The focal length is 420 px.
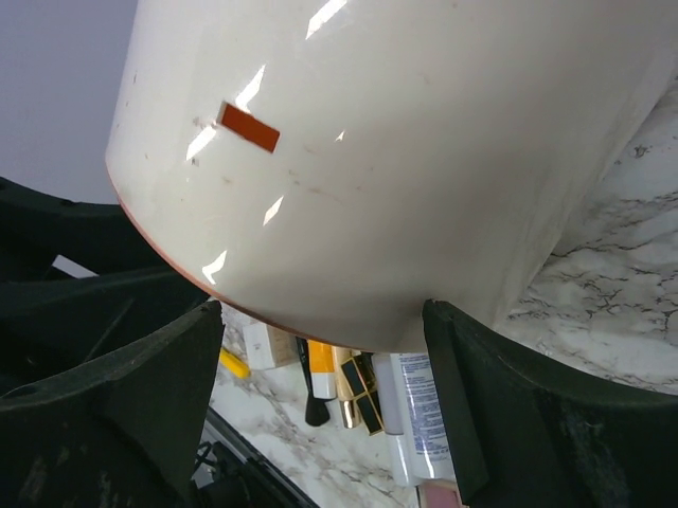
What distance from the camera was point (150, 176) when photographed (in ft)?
0.45

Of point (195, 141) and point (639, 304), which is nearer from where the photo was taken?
point (195, 141)

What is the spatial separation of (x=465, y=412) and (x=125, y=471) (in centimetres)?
7.9

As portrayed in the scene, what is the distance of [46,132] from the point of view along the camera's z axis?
24.31 inches

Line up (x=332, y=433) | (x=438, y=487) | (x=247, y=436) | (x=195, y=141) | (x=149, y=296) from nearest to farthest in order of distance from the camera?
(x=195, y=141) → (x=149, y=296) → (x=438, y=487) → (x=332, y=433) → (x=247, y=436)

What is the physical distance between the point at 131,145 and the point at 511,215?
13.3 cm

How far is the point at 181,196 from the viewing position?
0.438 ft

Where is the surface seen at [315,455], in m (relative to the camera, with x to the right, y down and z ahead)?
(-0.033, 0.241, 0.501)

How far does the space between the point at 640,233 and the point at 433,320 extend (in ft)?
0.64

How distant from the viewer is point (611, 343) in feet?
0.88

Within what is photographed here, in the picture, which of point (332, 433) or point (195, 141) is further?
point (332, 433)

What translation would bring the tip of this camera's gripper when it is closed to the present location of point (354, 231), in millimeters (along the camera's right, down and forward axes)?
(10, -27, -21)

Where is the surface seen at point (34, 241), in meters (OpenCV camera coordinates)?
(-0.159, -0.008, 0.212)

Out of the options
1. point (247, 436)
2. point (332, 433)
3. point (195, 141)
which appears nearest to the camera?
point (195, 141)

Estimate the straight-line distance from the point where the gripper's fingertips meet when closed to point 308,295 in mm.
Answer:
16

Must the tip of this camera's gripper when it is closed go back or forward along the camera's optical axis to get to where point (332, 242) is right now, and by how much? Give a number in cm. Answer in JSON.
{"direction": "back", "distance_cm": 2.0}

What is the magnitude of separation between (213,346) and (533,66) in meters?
0.13

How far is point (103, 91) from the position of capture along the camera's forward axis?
658 mm

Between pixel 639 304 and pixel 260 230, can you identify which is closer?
pixel 260 230

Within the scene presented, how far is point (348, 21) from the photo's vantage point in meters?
0.10

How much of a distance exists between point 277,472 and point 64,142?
23.11 inches

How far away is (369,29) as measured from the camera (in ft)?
0.34

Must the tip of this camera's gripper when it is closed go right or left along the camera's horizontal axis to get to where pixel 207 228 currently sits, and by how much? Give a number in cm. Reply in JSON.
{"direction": "left", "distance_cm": 3.7}

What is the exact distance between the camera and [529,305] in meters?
0.31

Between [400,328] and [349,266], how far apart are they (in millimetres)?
36

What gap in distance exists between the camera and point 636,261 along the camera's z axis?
0.841 feet

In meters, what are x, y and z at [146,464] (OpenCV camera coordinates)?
(-0.043, 0.046, 0.091)
